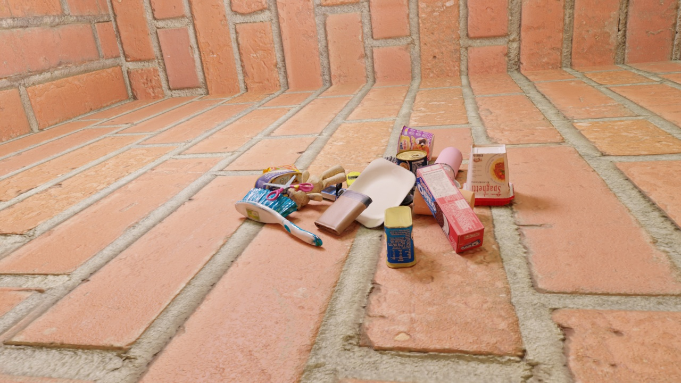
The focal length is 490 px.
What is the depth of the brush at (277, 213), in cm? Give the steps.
Opposite edges: (235, 204), (322, 241)
Real span across the view ≈ 21.8 cm
Span in pixels = √((322 − 235)² + (241 − 204)²) = 95 px
Distance from the camera = focal length × real span / span in pixels = 490 × 21.8 / 95 = 112.4 cm
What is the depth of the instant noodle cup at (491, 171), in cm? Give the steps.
Opposite edges: (488, 144), (488, 205)
Real span across the view ≈ 14.2 cm
Span in pixels = 205 − 144 = 61 px
Distance from the camera = focal length × real span / span in pixels = 490 × 14.2 / 61 = 114.1 cm
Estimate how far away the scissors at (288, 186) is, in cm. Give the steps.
Opposite edges: (266, 197), (312, 185)
Real span across the view ≈ 11.5 cm
Span in pixels = √((312 − 266)² + (197 − 185)²) = 48 px
Distance from the camera = focal length × real span / span in pixels = 490 × 11.5 / 48 = 117.4 cm
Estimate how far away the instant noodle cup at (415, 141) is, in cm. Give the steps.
Opposite edges: (398, 139), (432, 147)
Real span across the view ≈ 10.5 cm
Span in pixels = √((432 − 398)² + (147 − 139)²) = 35 px
Distance from the camera = focal length × real span / span in pixels = 490 × 10.5 / 35 = 147.0 cm
